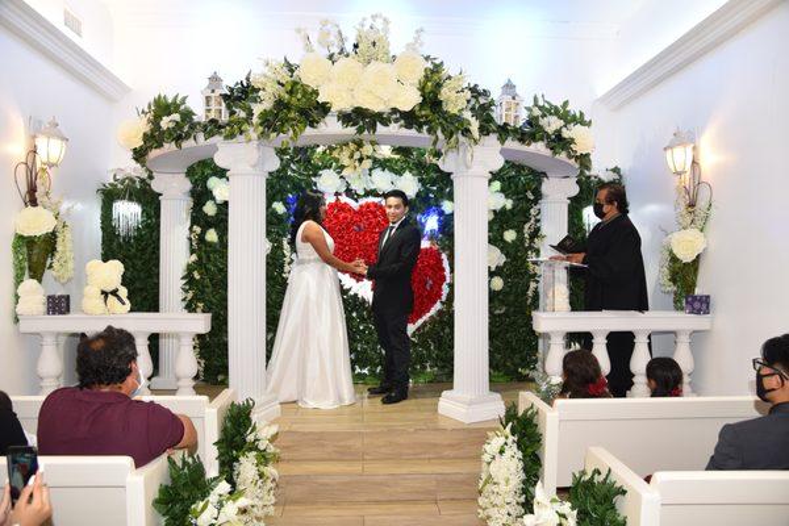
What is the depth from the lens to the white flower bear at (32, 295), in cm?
606.6
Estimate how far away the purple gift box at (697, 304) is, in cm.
622.7
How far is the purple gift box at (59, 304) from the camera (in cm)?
614.1
